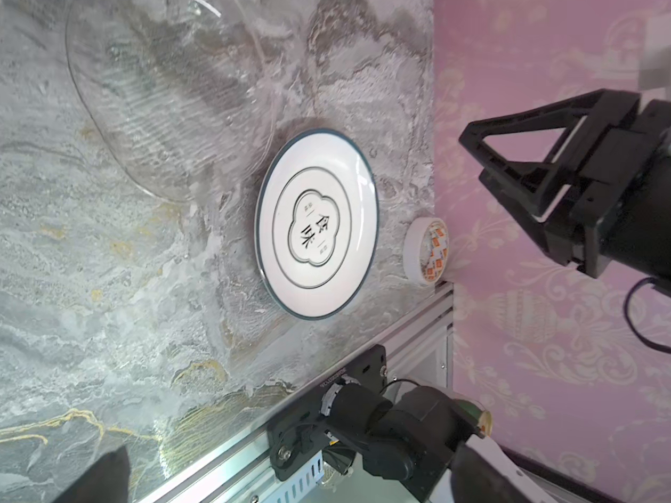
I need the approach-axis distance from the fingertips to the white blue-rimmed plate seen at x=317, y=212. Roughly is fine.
About 30 centimeters

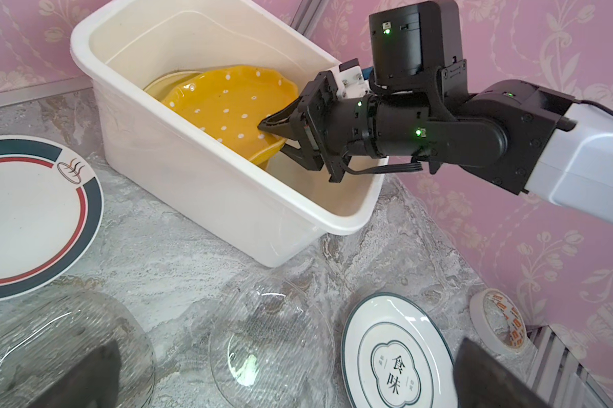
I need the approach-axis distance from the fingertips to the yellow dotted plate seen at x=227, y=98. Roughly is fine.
About 39 centimeters

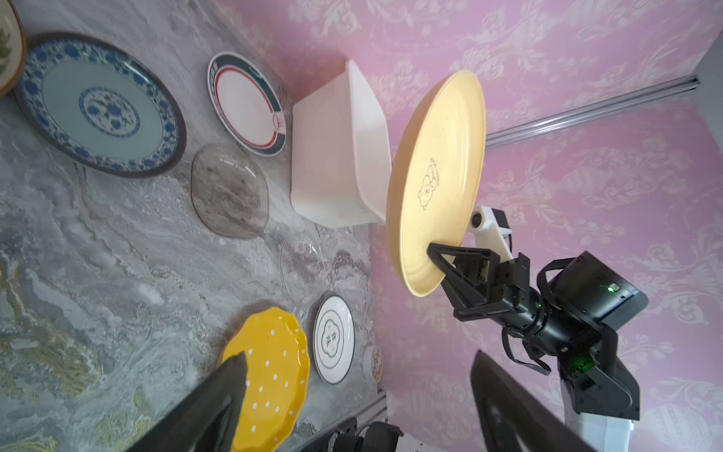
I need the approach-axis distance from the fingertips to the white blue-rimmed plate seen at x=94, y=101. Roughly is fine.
About 25 centimeters

